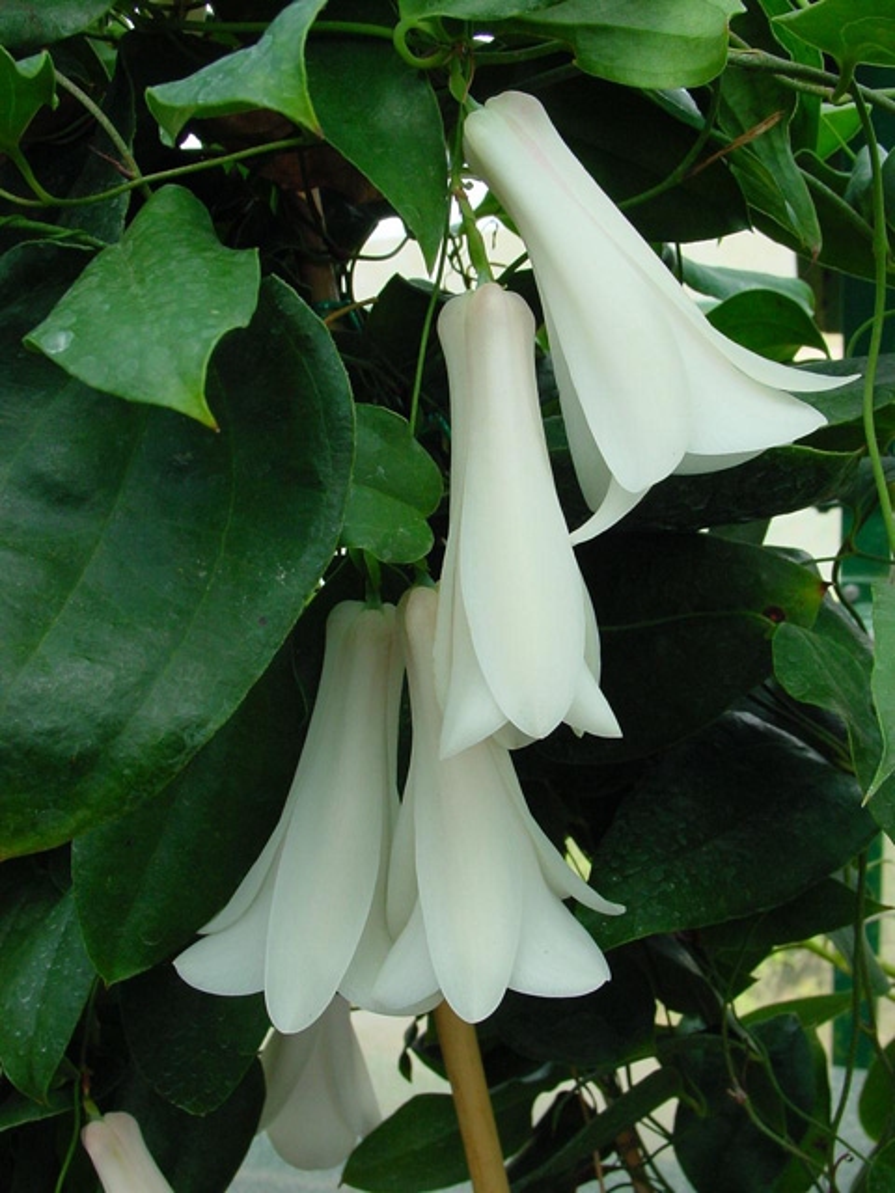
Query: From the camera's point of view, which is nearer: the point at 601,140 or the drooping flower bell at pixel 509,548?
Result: The drooping flower bell at pixel 509,548.
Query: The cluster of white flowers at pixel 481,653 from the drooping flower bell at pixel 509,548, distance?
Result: Approx. 19 mm.
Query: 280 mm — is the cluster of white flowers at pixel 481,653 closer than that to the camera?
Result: No.
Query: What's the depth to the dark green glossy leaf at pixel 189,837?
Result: Approx. 408 mm.
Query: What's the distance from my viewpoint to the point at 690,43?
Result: Approx. 363 mm.
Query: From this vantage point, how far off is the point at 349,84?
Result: Approx. 380 mm.
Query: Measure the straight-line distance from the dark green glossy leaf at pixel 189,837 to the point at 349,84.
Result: Approx. 144 mm.
